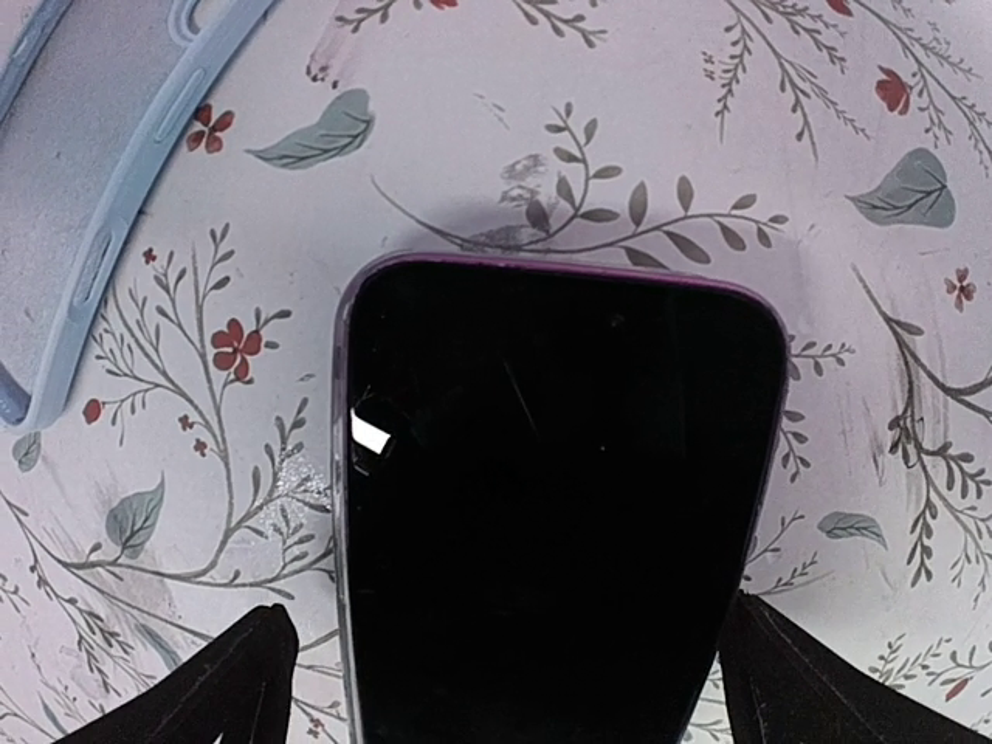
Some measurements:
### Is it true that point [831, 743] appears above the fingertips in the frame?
No.

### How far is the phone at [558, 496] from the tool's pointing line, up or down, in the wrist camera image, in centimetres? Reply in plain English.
Move 3.4 centimeters up.

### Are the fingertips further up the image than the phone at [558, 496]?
No.

